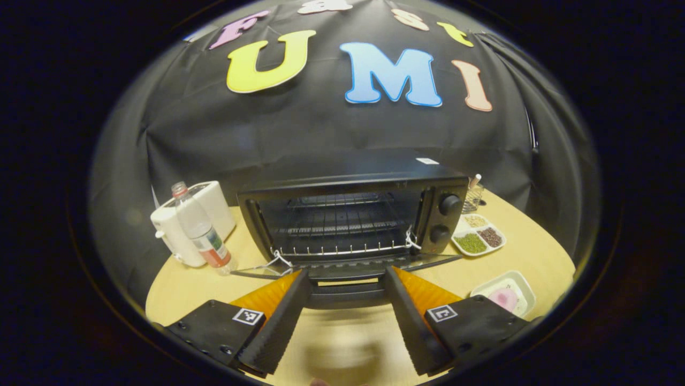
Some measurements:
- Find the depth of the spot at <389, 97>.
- It's about 45.5 centimetres away.
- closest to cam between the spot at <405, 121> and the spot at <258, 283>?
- The spot at <258, 283> is in front.
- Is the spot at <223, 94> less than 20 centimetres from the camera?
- No.
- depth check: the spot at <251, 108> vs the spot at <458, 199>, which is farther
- Probably the spot at <251, 108>.
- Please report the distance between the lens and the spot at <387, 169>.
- Roughly 25.1 centimetres.
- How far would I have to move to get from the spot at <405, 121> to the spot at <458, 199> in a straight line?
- Roughly 40.3 centimetres in a straight line.
